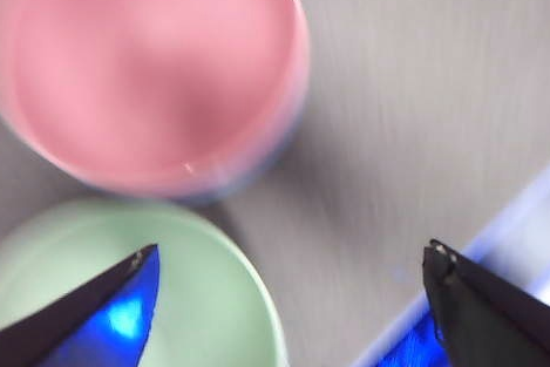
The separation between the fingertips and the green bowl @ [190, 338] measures 200mm.
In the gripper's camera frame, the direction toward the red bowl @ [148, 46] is up.
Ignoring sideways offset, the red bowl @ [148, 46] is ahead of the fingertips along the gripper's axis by 211mm.
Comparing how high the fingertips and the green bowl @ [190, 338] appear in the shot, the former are higher.
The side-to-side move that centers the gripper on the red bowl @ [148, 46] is 88mm to the left.
